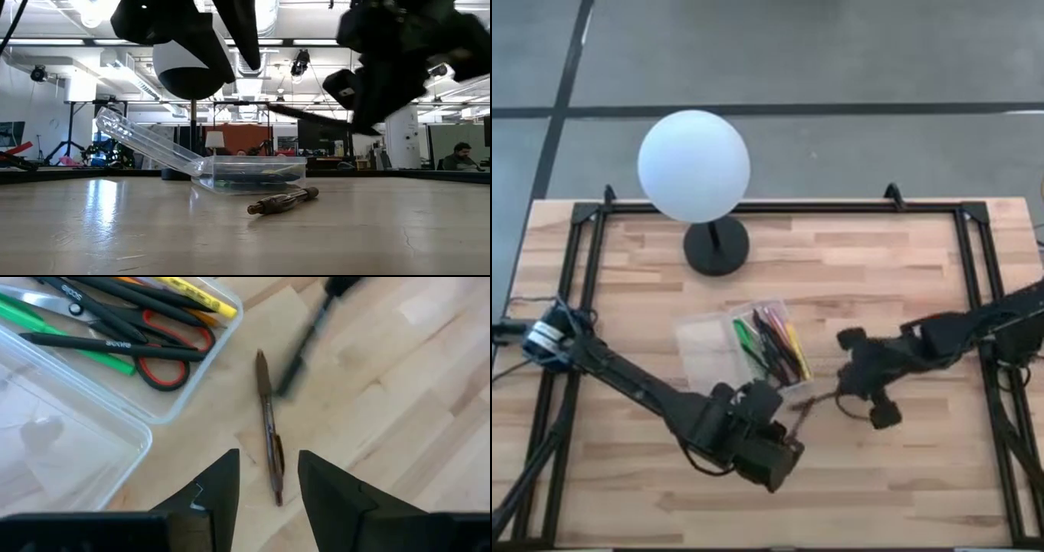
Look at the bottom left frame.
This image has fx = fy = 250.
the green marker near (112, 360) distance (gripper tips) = 17 cm
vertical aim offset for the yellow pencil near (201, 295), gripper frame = Up by 8 cm
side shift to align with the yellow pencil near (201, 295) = Left by 5 cm
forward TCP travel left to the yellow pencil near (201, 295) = 13 cm
